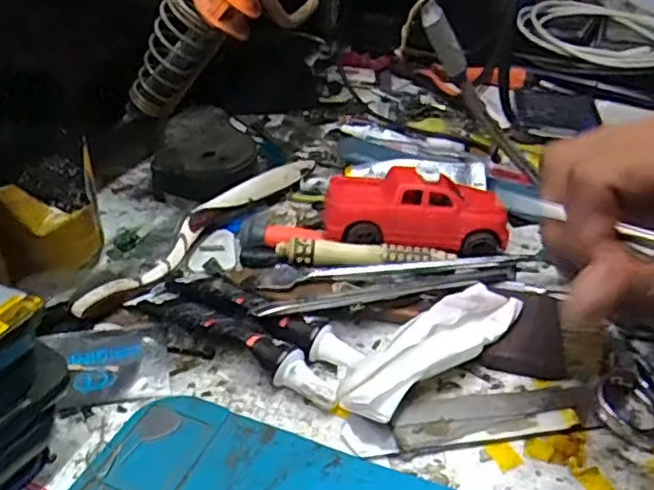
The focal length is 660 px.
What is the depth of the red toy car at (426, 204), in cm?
34.3
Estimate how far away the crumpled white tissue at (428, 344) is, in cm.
28.1
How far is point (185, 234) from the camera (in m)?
0.341
